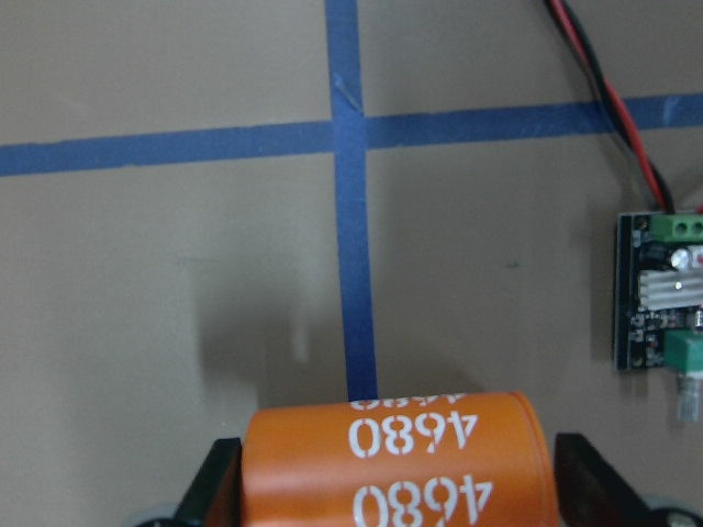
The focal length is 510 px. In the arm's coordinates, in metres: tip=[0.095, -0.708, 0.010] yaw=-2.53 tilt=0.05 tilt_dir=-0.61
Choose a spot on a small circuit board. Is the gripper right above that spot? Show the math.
Small circuit board: pixel (660, 246)
Where the gripper would land: (394, 448)
Error right in the picture ≈ 0.082 m
Error up in the picture ≈ 0.062 m
Picture right, in the arm's axes = (cos(yaw), sin(yaw)) = (cos(-2.53), sin(-2.53)) = (-0.819, -0.574)
Picture up, in the arm's axes = (-sin(yaw), cos(yaw)) = (0.574, -0.819)
Move = error right · picture right + error up · picture up = 0.082 · (-0.819, -0.574) + 0.062 · (0.574, -0.819) = (-0.032, -0.098) m
New position = tip + move = (0.095, -0.708) + (-0.032, -0.098) = (0.063, -0.806) m
Length of the move = √((-0.032)² + (-0.098)²) = 0.103 m
Lined up (within 0.02 m)? 0.103 ≥ 0.02, so no
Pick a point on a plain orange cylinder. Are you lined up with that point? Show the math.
Plain orange cylinder: pixel (441, 460)
Where the gripper would land: (394, 448)
Error right in the picture ≈ 0.010 m
Error up in the picture ≈ 0.010 m, after correcting for the viewing angle (in raw pixels, the point is below the landing spot)
Picture right, in the arm's axes = (cos(yaw), sin(yaw)) = (cos(-2.53), sin(-2.53)) = (-0.819, -0.574)
Picture up, in the arm's axes = (-sin(yaw), cos(yaw)) = (0.574, -0.819)
Move = error right · picture right + error up · picture up = 0.010 · (-0.819, -0.574) + 0.010 · (0.574, -0.819) = (-0.002, -0.014) m
New position = tip + move = (0.095, -0.708) + (-0.002, -0.014) = (0.093, -0.722) m
Length of the move = √((-0.002)² + (-0.014)²) = 0.014 m
Lined up (within 0.02 m)? 0.014 < 0.02, so yes
